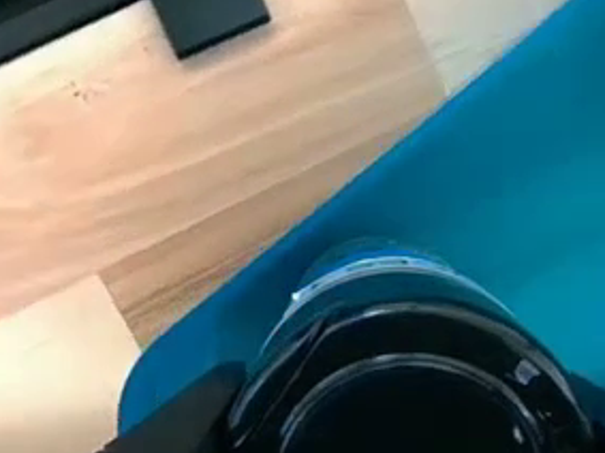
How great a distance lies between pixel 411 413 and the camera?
7.7 centimetres

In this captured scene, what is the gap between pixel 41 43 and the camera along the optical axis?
0.579 ft

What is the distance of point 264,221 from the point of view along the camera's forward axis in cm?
18.2

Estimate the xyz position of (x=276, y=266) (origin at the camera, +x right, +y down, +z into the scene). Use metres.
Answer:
(-0.006, 0.010, 0.179)

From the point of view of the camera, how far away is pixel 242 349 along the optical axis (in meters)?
0.176

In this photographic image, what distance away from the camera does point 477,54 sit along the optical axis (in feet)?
0.604

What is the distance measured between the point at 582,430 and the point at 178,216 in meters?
0.124

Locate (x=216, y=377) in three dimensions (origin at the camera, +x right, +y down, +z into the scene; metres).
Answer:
(-0.012, 0.022, 0.098)

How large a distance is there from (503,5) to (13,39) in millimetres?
124

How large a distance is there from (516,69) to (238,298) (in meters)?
0.094

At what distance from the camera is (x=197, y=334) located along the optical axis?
177 mm

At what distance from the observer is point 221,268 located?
18.2 centimetres

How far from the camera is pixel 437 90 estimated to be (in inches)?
7.24

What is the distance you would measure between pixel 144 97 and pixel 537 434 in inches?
5.24

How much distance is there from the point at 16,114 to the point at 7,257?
0.116ft

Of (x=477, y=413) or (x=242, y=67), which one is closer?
(x=477, y=413)

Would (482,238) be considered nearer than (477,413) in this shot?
No

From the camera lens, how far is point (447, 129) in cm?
18.3

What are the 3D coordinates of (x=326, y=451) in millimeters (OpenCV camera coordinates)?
(3, 26, 77)

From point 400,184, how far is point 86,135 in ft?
0.264
